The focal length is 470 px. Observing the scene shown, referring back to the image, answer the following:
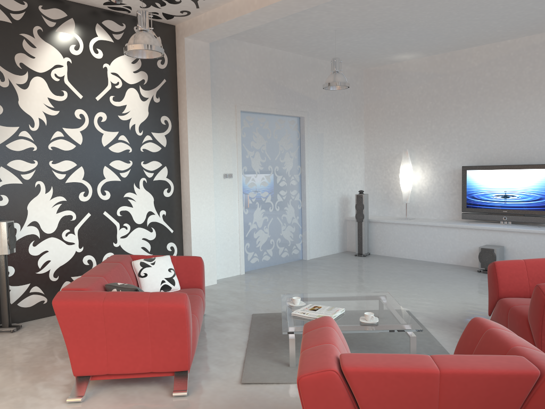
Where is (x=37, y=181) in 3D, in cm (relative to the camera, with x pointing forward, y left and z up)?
(510, 254, 24)

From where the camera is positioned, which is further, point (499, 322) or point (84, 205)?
point (84, 205)

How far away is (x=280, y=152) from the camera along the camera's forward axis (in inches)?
308

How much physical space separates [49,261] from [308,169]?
4476 mm

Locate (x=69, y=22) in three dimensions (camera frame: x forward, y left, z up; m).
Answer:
(5.28, 2.27, 2.03)

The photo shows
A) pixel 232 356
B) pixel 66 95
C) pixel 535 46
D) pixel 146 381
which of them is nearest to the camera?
pixel 146 381

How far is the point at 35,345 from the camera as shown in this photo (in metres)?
4.35

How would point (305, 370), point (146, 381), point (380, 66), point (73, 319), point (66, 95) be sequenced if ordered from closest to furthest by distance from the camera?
point (305, 370) < point (73, 319) < point (146, 381) < point (66, 95) < point (380, 66)

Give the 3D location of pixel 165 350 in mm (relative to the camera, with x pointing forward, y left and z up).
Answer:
(3364, 764, -1041)

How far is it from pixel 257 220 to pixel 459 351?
16.5 feet

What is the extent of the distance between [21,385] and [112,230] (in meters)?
2.44

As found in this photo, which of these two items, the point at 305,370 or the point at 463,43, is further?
the point at 463,43

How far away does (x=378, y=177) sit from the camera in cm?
915

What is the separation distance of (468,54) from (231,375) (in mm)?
6658

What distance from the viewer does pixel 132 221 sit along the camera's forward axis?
589 cm

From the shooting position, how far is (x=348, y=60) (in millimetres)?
8435

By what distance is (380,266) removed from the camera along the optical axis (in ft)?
24.7

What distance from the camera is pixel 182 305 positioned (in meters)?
3.31

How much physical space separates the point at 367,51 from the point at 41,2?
16.1 feet

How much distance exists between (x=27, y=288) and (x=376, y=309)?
3.65m

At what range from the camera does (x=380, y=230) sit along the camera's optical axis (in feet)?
27.9

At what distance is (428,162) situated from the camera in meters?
8.40

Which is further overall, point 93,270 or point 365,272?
point 365,272
